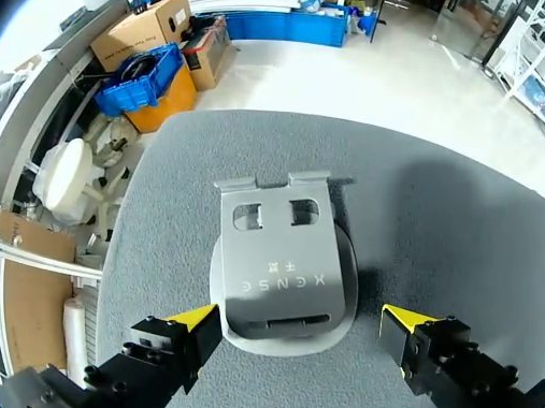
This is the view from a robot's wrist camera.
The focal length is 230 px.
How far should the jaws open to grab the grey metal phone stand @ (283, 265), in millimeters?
81 mm
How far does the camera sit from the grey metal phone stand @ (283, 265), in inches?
4.2 in
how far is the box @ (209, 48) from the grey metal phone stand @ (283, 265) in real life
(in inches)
55.5 in
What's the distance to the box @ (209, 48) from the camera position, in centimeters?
90.8 cm
